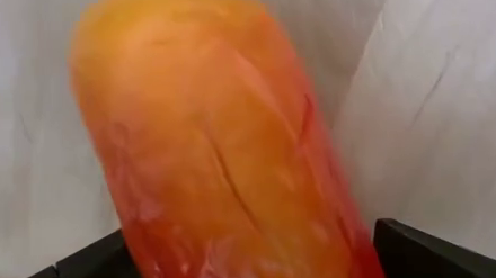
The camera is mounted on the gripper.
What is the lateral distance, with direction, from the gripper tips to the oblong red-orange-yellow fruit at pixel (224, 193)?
1.1 centimeters to the left

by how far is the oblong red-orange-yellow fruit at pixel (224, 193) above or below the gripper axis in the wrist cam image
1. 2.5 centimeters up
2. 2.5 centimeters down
1. 2.5 centimeters up

